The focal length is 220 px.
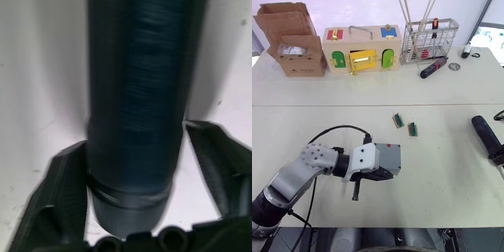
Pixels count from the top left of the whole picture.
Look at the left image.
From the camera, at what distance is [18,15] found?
3.10 inches

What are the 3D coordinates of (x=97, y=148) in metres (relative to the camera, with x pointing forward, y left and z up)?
(0.083, 0.011, -0.009)

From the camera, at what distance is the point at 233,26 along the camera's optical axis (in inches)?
3.37

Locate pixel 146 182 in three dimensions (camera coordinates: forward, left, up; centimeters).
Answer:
(8.5, -0.8, -2.2)

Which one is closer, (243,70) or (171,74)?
(171,74)

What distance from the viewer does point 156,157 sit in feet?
0.265

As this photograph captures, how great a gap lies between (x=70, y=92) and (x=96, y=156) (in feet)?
0.103

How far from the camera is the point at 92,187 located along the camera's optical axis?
94 mm

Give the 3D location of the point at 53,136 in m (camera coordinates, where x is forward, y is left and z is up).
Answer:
(0.107, 0.036, -0.005)

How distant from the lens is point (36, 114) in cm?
10.1

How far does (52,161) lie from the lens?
8.0 cm

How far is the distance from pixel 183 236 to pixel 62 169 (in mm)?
44

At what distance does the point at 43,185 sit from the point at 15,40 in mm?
58

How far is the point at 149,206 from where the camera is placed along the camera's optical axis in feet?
0.306

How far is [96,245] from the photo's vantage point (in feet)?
0.211

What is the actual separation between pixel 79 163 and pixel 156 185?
0.033 meters

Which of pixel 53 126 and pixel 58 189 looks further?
pixel 53 126

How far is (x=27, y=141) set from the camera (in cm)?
10.9

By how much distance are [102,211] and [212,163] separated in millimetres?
53

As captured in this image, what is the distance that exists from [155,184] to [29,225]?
0.156ft

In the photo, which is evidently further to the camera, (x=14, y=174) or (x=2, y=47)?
(x=14, y=174)
